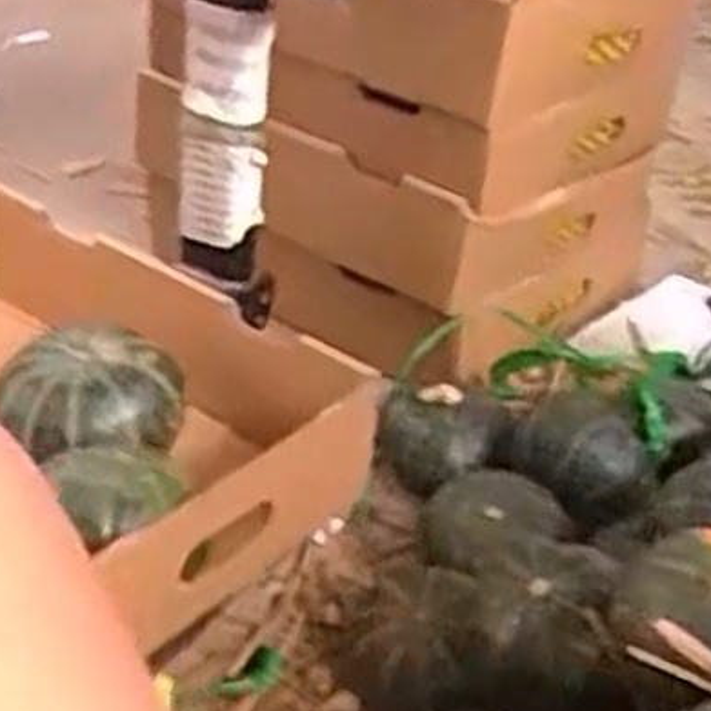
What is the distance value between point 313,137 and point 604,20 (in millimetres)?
224

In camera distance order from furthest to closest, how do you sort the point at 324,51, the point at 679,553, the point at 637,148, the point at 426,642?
the point at 637,148
the point at 324,51
the point at 426,642
the point at 679,553

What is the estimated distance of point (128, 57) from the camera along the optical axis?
77.25 inches

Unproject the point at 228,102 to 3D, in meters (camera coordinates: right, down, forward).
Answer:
(-0.082, -0.163, 0.897)

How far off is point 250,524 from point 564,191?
16.48 inches

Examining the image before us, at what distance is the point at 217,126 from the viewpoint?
35.92 inches

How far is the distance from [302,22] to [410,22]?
0.312ft

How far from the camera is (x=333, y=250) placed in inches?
42.16

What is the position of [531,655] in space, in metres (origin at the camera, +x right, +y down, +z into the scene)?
(0.086, 0.147, 0.723)

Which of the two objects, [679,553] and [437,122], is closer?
[679,553]

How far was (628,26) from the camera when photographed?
3.356 ft

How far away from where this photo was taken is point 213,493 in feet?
2.287

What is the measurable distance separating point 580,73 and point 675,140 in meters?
0.507

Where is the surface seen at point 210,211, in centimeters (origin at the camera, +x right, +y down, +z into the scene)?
(-9.9, -9.8, 94.9)

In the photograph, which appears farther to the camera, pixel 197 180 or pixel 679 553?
pixel 197 180

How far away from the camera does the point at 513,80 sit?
927 millimetres

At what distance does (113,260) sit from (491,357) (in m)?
0.297

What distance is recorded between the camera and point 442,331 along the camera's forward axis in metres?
1.034

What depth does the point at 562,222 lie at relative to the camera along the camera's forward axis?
1060 millimetres

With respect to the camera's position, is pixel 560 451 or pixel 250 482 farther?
pixel 560 451

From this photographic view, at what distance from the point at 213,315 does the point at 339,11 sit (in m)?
0.258

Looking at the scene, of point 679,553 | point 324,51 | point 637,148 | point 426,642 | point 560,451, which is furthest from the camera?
point 637,148

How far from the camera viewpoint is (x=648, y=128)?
112.3 centimetres
